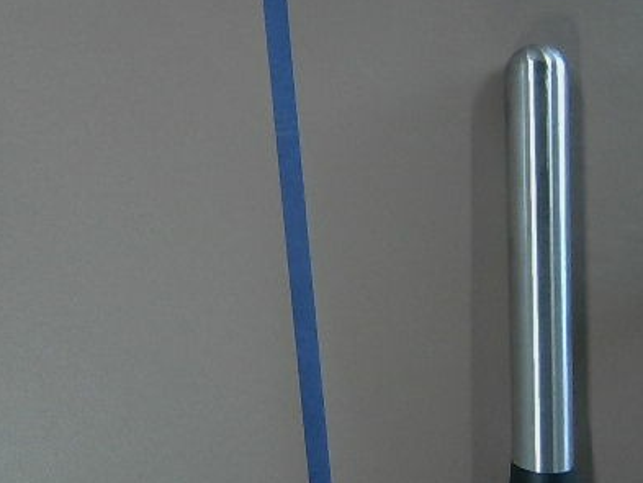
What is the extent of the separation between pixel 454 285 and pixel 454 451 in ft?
0.243

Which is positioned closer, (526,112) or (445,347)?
(526,112)

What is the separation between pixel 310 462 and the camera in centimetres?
34.0

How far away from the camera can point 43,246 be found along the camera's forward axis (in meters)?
0.320

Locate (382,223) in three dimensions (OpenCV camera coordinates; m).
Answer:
(0.026, -0.008, 0.327)

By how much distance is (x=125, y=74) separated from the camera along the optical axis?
313 millimetres

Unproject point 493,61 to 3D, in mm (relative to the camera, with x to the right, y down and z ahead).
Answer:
(71, -75, 320)

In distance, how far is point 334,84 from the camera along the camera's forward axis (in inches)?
12.50

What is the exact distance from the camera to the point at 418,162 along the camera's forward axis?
0.324 metres

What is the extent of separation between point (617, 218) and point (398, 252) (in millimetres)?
94

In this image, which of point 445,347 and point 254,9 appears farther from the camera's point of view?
point 445,347

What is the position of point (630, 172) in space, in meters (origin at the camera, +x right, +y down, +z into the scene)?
(0.131, -0.029, 0.329)

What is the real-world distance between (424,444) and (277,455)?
65 mm

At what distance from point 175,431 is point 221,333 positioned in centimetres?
4.9

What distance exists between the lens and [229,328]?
32.9cm

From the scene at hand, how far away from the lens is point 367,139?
1.054ft

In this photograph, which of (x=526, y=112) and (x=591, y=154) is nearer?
(x=526, y=112)

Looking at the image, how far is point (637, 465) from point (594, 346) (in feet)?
0.191

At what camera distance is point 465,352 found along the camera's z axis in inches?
13.24

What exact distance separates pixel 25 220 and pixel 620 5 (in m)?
0.265

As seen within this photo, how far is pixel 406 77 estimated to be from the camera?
1.046 ft
